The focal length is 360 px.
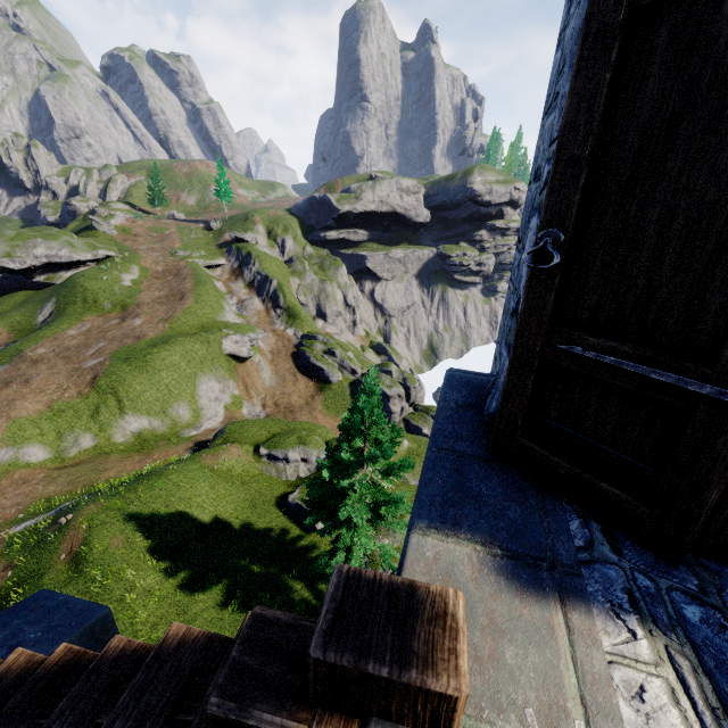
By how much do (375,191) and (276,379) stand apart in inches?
1805

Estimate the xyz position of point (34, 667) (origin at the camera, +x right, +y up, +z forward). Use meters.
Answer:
(-1.60, -1.47, 1.76)

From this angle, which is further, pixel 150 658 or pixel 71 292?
pixel 71 292

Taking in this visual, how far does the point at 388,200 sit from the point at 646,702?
3008 inches

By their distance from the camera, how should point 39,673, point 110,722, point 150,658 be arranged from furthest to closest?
point 39,673, point 150,658, point 110,722

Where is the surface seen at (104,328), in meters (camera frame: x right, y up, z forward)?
(-27.74, 3.82, 38.84)

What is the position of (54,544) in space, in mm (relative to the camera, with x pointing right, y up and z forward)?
(-16087, -9357, 18891)

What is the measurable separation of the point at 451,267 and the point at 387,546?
66.2 meters

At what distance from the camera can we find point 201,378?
119ft

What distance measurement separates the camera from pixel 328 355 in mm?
44531

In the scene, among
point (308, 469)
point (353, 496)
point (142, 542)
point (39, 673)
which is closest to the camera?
point (39, 673)

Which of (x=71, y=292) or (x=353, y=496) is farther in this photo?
(x=71, y=292)

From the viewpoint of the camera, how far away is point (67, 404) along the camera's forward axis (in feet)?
98.6

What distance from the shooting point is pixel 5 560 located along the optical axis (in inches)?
749

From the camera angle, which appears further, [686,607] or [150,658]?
[150,658]

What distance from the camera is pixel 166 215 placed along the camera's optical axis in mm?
72062

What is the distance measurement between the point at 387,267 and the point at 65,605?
71.4 metres

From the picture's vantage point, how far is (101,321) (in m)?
39.9

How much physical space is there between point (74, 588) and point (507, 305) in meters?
23.0

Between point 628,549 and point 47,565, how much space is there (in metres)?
25.6

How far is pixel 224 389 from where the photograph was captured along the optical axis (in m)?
37.8

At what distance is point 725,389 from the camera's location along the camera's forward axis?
3.60 ft

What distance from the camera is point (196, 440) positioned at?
31969mm
